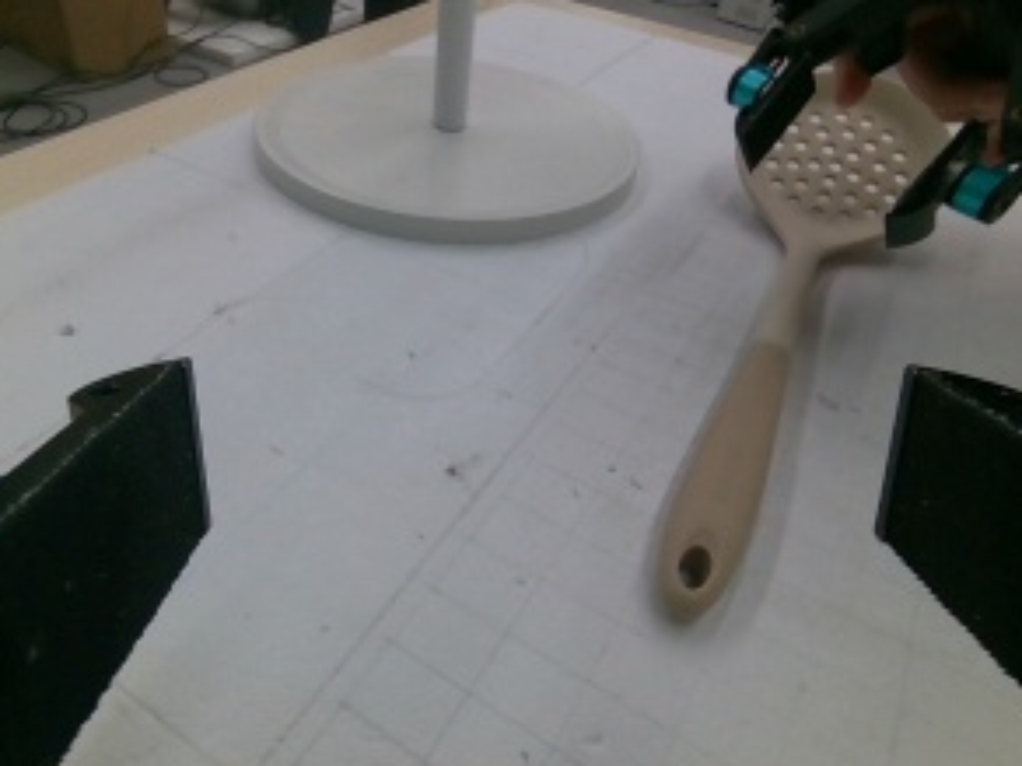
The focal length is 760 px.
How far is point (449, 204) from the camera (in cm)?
35.3
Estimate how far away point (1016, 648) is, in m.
0.073
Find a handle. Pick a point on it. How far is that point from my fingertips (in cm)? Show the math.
Where the fingertips would meet: pixel (530, 407), depth ≈ 11.4 cm
Handle: pixel (726, 470), depth ≈ 23.4 cm
Ahead = object depth - fingertip depth = 23.4 - 11.4 = 12.0 cm
Right of the fingertips ≈ 7.0 cm
Down from the fingertips ≈ 2.7 cm
Total distance = √(ahead² + right² + down²) = √(12.0² + 7.0² + 2.7²) = 14.2 cm
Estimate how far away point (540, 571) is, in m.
0.218
